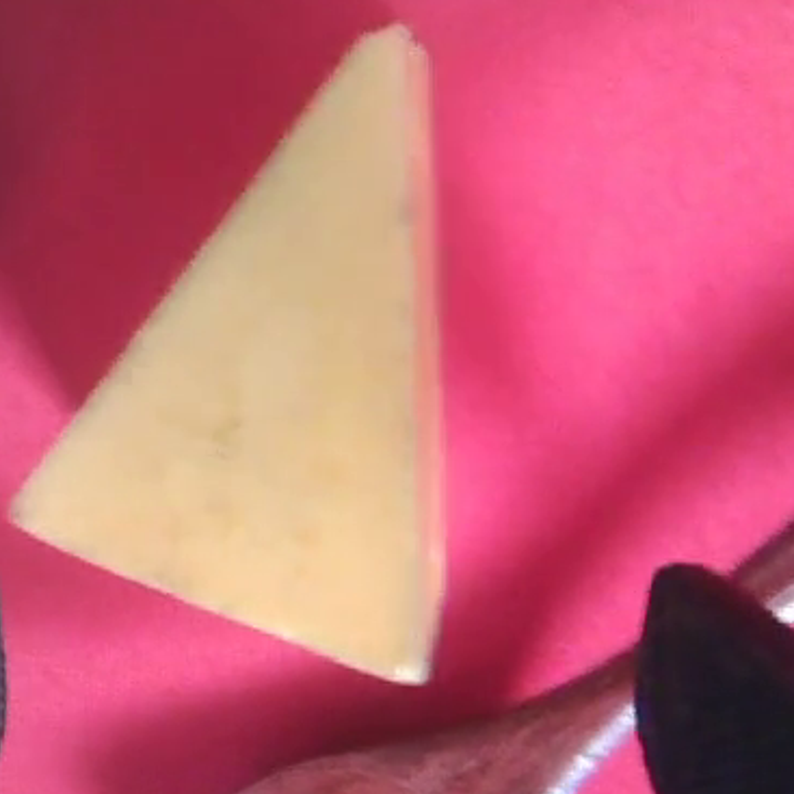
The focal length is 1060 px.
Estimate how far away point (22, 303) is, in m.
0.15
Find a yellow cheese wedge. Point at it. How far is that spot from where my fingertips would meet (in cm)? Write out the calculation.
Where the fingertips would meet: at (331, 642), depth ≈ 12.0 cm
Yellow cheese wedge: at (247, 466), depth ≈ 11.4 cm
Ahead = object depth − fingertip depth = 11.4 − 12.0 = -0.6 cm
Right of the fingertips ≈ -0.9 cm
Down from the fingertips ≈ -2.0 cm
Distance = √(ahead² + right² + down²) = √((-0.6)² + (-0.9)² + (-2.0)²) = 2.3 cm
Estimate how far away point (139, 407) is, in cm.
11.6
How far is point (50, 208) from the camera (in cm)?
14.6
